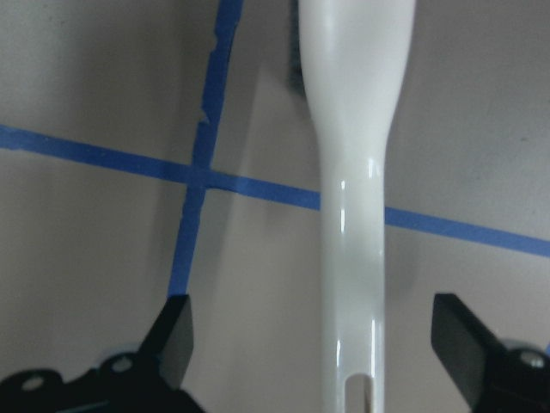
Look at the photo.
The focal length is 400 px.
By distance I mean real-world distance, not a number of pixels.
Pixel (x=172, y=167) and pixel (x=448, y=214) sit about 148 millimeters from each other.
The z-distance from the camera to pixel (x=172, y=167) is 198 millimeters.
The distance from the camera to pixel (x=275, y=296) is 231 millimeters.
In this image, the depth of pixel (x=253, y=225) is roughly 213 millimeters.
How much farther pixel (x=414, y=365) is than pixel (x=448, y=214) from the camera: 38 millimeters.
Comparing pixel (x=78, y=114) and pixel (x=395, y=248), the more distant object is pixel (x=395, y=248).
